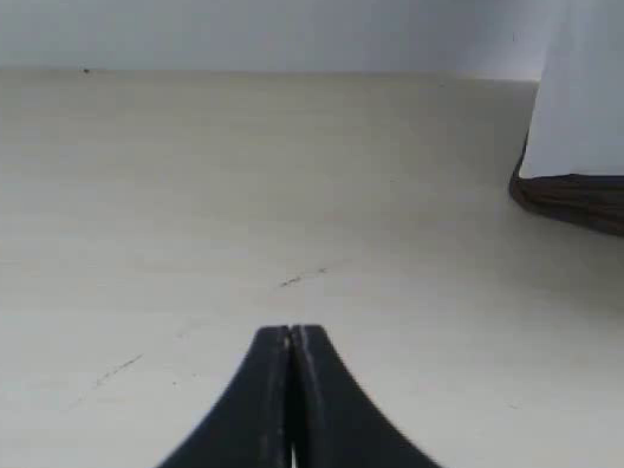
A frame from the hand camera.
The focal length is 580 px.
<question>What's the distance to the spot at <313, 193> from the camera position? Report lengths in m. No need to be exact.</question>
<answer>0.46</answer>
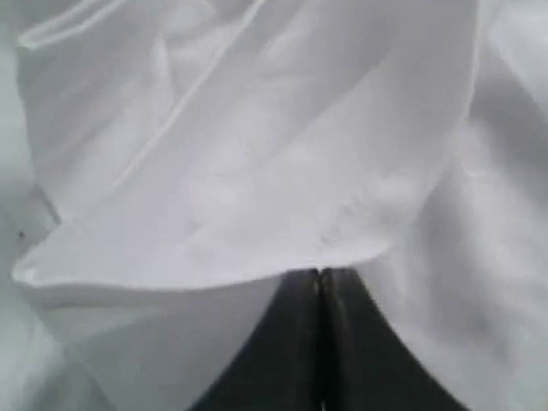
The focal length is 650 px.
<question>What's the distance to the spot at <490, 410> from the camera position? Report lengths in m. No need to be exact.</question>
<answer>0.16</answer>
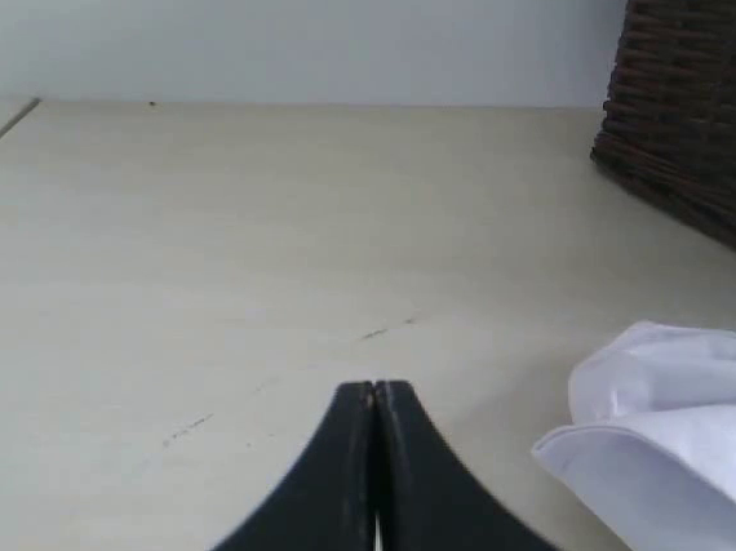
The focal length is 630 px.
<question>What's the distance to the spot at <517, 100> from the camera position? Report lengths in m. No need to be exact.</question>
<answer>0.64</answer>
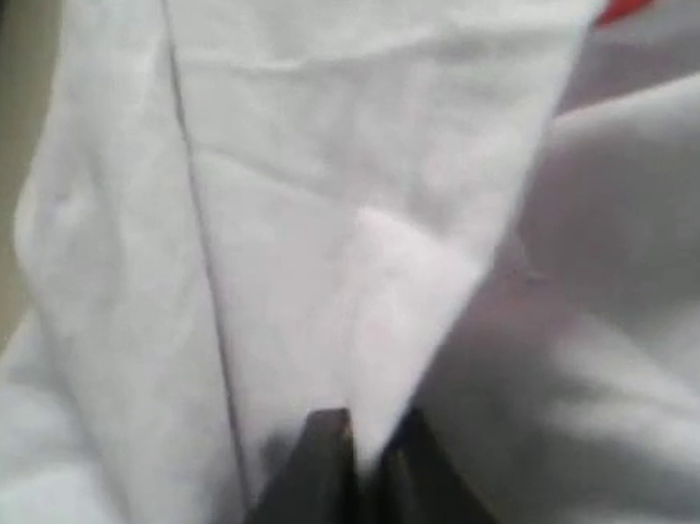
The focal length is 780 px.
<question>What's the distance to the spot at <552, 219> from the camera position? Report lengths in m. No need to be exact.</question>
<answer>0.13</answer>
